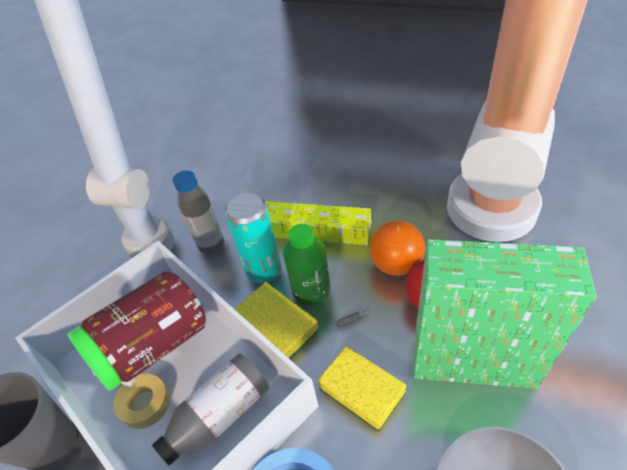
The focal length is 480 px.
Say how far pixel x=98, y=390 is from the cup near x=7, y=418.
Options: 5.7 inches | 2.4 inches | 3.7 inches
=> 3.7 inches
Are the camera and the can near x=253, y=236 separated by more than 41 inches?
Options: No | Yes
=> No
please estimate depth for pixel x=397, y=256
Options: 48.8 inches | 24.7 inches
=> 24.7 inches
